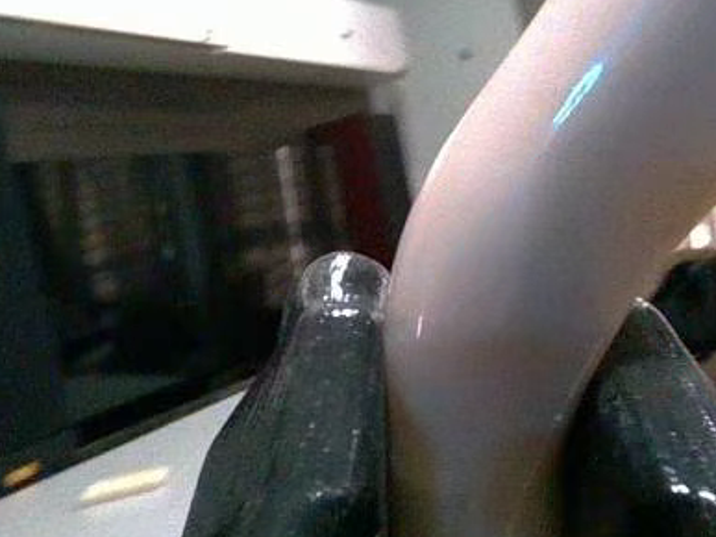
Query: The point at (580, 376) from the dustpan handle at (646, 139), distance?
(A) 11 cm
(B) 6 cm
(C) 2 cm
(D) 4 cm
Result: (C) 2 cm
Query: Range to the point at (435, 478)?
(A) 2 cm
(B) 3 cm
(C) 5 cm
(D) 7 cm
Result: (D) 7 cm
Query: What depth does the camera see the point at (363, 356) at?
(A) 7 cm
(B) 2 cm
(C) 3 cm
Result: (A) 7 cm
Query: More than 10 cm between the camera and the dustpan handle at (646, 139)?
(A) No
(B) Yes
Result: (A) No
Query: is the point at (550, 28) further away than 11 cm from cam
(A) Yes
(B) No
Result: (B) No
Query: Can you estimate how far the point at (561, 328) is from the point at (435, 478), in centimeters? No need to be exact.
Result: 2 cm.
